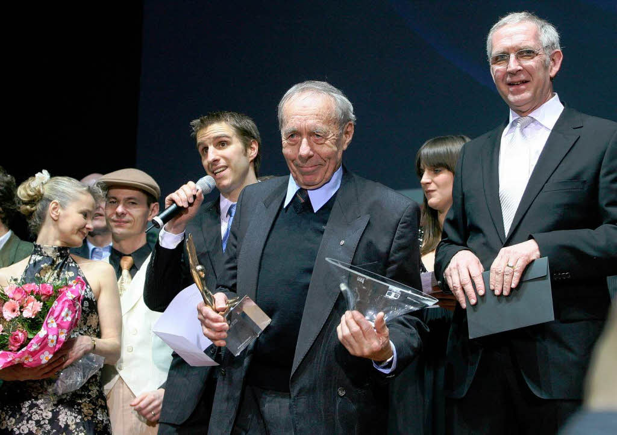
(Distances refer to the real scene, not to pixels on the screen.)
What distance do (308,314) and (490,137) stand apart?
2.98 feet

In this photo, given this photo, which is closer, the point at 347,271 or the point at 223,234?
the point at 347,271

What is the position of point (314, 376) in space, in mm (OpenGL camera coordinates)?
(16, -448, -1984)

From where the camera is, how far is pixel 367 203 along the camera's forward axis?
2195 mm

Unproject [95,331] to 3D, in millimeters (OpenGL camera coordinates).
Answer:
(-904, -483, -2992)

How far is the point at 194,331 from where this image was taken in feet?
7.34

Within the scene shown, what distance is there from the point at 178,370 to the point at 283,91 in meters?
2.42

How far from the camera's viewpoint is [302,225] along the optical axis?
2.22 meters

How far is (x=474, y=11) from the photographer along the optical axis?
3867 millimetres

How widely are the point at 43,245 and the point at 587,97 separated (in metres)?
2.68

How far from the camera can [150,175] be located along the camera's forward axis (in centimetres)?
516

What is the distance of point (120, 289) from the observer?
3.44 meters

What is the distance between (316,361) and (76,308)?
3.86 feet

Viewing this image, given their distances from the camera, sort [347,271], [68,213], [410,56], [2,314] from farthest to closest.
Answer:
1. [410,56]
2. [68,213]
3. [2,314]
4. [347,271]

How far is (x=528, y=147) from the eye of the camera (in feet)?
7.44

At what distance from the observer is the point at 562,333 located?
201 cm

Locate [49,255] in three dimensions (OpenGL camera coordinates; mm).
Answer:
(-1128, -165, -3072)

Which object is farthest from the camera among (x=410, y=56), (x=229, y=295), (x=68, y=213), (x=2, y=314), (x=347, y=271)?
(x=410, y=56)

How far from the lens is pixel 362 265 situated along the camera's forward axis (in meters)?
2.08

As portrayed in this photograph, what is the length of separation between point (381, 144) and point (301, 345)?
2.30 meters

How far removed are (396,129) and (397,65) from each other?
1.24 feet

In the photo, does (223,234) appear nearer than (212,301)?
No

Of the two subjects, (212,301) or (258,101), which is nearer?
(212,301)
